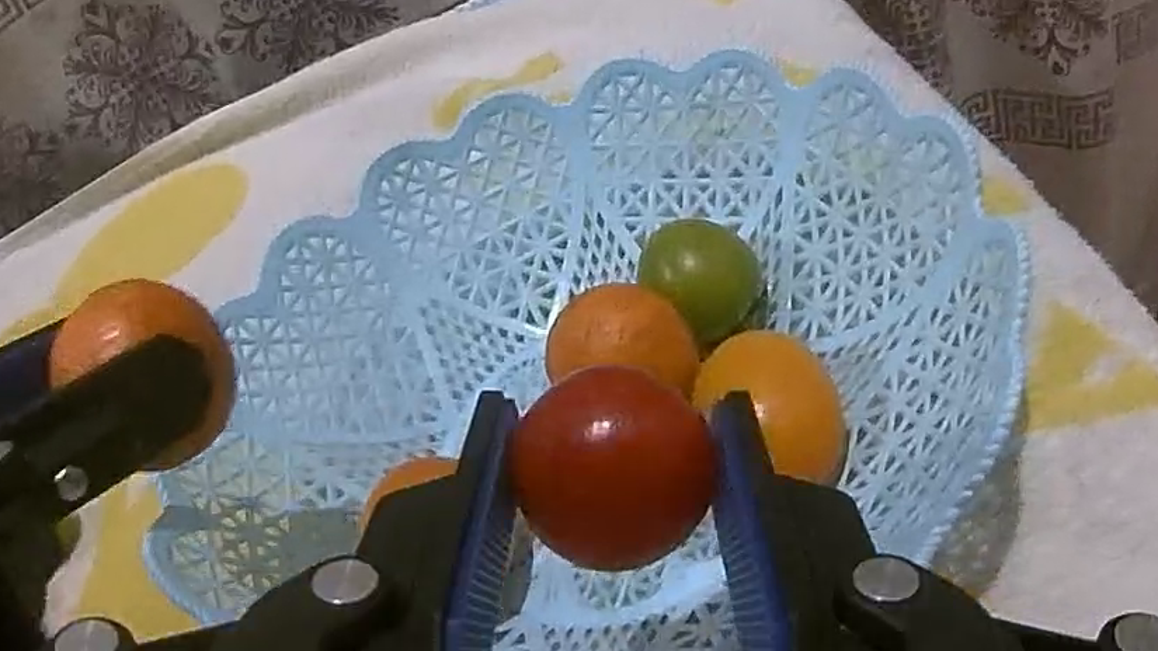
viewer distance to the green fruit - 226 mm
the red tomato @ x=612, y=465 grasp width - 27 mm
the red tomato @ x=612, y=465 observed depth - 107 mm
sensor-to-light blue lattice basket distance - 264 mm
